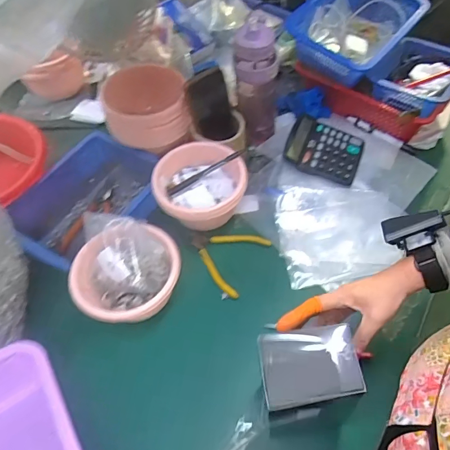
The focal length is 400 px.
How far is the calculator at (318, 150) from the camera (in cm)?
79.5
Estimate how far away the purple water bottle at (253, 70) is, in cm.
74.8
